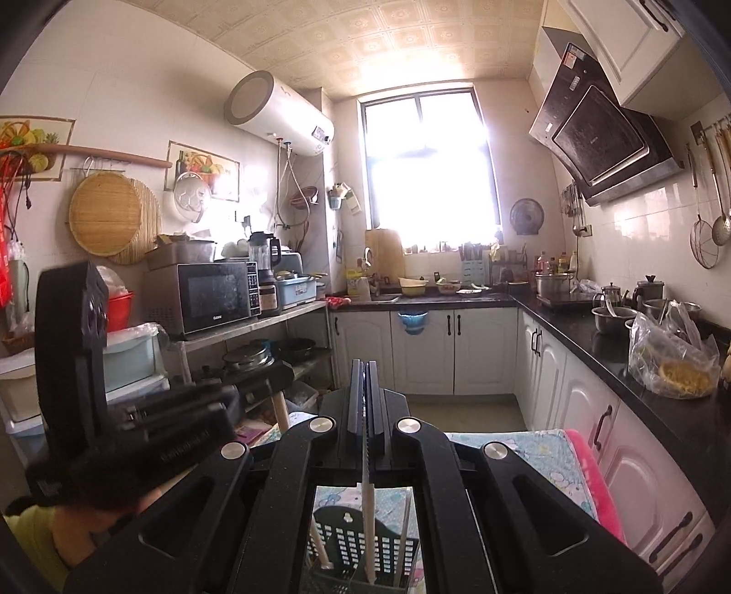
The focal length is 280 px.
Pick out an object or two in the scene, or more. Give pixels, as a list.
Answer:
- pale handle (368, 516)

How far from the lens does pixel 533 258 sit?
6.204ft

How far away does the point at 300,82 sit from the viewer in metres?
1.865

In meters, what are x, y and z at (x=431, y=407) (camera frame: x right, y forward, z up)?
(0.458, 1.761, -0.725)

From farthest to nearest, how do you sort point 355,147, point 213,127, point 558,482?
point 355,147, point 213,127, point 558,482

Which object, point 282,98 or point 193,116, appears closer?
point 193,116

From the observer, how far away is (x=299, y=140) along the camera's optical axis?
5.748 ft

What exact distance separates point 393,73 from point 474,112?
0.823 metres

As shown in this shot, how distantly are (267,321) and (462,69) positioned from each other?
2.578 meters

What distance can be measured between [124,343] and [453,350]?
1703mm

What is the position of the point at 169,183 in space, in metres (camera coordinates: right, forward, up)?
(-0.994, 1.093, 0.597)

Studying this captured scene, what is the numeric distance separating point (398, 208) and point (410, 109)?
41.63 inches

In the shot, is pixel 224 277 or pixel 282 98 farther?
pixel 282 98

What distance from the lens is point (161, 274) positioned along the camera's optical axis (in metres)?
0.882

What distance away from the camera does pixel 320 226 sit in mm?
2161

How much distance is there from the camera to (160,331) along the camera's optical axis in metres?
0.801

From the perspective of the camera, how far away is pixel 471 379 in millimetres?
1691

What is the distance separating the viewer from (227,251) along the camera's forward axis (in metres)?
1.518
